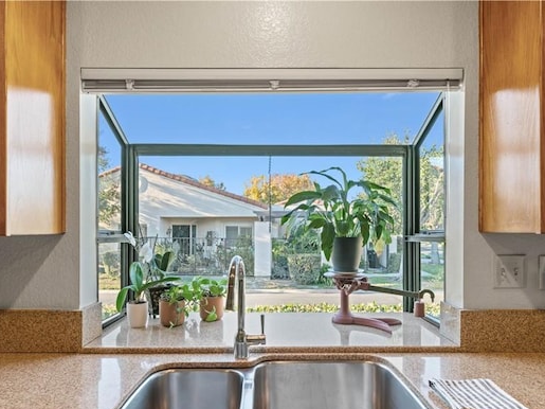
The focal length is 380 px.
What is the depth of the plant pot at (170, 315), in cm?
150.0
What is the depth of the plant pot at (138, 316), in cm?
149.8
